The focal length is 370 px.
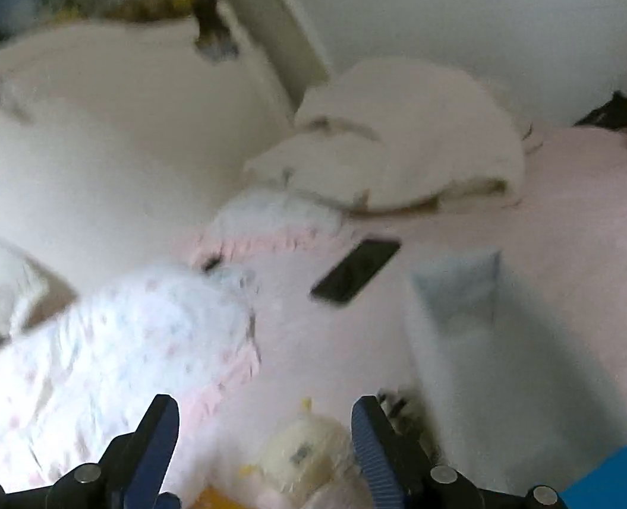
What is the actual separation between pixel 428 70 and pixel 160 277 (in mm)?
698

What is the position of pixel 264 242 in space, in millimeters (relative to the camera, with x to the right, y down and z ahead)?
(-104, -27, 789)

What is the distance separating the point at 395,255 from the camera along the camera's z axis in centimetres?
58.6

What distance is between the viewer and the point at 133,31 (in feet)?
2.584

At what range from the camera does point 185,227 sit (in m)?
0.890

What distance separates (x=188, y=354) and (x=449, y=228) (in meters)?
0.462

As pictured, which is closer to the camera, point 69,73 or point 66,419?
point 66,419

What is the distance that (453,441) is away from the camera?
0.181 m

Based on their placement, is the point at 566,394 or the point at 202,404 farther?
the point at 202,404

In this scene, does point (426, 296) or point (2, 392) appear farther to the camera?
point (2, 392)

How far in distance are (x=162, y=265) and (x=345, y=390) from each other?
0.451m

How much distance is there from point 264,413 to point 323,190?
481mm

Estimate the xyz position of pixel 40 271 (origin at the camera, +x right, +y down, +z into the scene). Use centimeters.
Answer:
(-55.4, 1.5, 59.9)

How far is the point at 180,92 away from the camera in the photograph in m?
0.903

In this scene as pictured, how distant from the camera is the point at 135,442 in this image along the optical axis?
77 mm

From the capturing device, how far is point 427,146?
0.643 metres

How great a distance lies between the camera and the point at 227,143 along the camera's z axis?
39.97 inches
